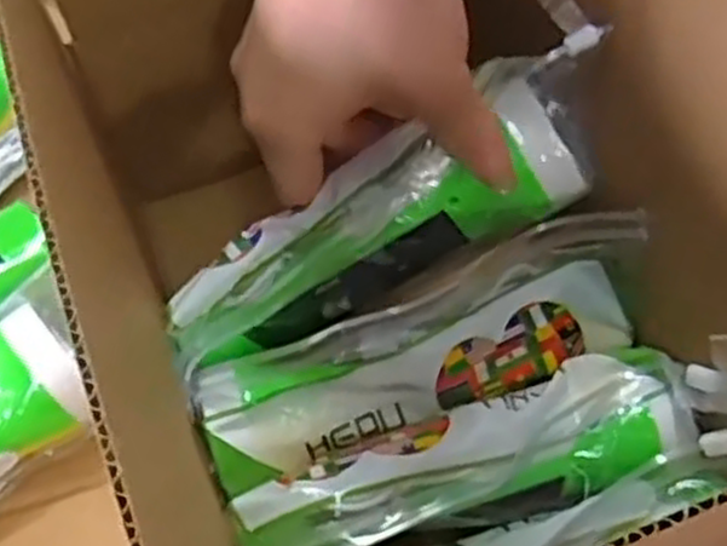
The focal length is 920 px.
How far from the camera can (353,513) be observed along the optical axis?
30.7cm

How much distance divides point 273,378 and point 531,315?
101 millimetres

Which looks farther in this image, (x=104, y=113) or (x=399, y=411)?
(x=104, y=113)

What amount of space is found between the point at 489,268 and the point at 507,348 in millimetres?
33

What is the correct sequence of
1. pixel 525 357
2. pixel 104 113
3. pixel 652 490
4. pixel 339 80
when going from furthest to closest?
1. pixel 104 113
2. pixel 525 357
3. pixel 652 490
4. pixel 339 80

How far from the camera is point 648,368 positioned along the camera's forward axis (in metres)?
0.332

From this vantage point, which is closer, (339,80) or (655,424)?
(339,80)

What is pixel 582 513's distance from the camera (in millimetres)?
306

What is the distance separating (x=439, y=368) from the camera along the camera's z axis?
34.1 cm

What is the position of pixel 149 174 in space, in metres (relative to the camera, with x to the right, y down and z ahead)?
(-0.101, -0.047, 0.439)

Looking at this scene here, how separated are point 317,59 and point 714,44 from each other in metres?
0.113

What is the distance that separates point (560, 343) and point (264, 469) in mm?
122

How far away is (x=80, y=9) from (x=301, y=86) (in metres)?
0.125

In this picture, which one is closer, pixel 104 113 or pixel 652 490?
pixel 652 490

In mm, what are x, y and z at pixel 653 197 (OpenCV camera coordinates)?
(102, -26, 320)

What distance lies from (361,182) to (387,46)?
85mm

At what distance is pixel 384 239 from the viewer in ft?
1.120

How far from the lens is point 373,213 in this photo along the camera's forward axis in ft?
1.118

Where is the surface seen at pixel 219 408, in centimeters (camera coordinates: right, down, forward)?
(-5.2, 4.9, 34.1)

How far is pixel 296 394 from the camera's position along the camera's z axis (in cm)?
33.5

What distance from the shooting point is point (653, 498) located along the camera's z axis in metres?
0.315

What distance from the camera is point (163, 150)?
0.435 m

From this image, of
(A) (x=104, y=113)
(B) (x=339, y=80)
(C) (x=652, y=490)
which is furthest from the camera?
(A) (x=104, y=113)
